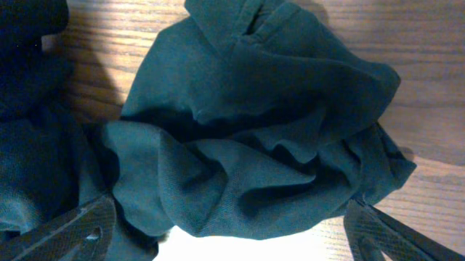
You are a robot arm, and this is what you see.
Give the straight-line distance between the garment at (244, 146) and the tool tip. Measure in centimetres. Leave out the unit.
5.1
